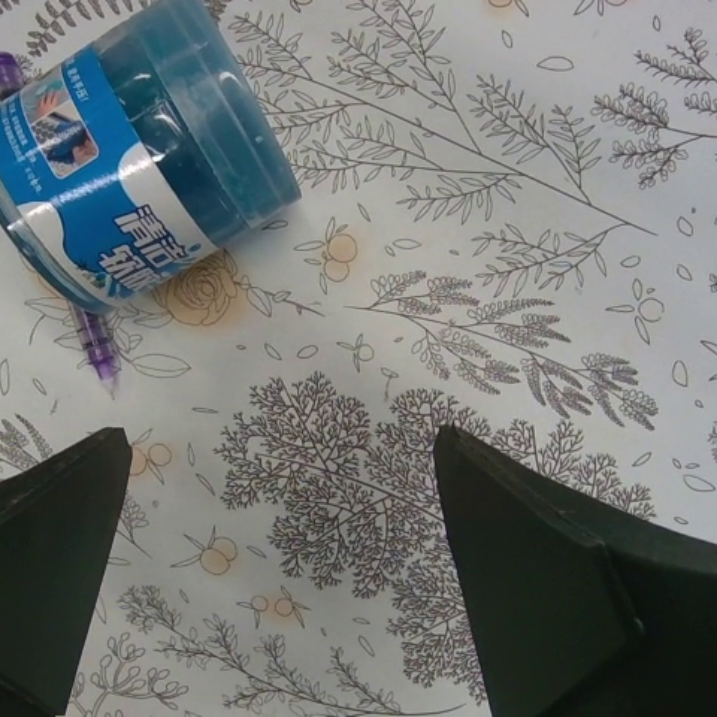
Is a small leftward camera yaw a good way to centre the blue jar? yes
If a pan meant to centre the blue jar went the wrong way, which edge of the view would the blue jar drift toward, right or left? left
